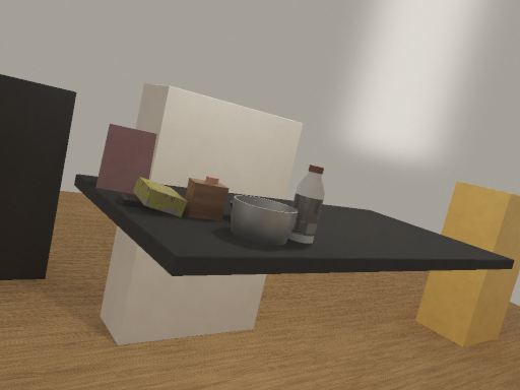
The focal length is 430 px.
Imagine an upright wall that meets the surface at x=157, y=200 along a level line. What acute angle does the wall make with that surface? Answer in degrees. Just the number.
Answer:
0
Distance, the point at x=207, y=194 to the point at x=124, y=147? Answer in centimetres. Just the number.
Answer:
24.9
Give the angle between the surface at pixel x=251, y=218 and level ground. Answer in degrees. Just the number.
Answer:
85
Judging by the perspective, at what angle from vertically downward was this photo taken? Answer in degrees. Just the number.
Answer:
82
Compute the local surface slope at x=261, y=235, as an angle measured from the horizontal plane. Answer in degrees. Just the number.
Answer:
78
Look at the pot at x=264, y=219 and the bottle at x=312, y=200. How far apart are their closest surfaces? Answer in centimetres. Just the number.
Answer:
1.0
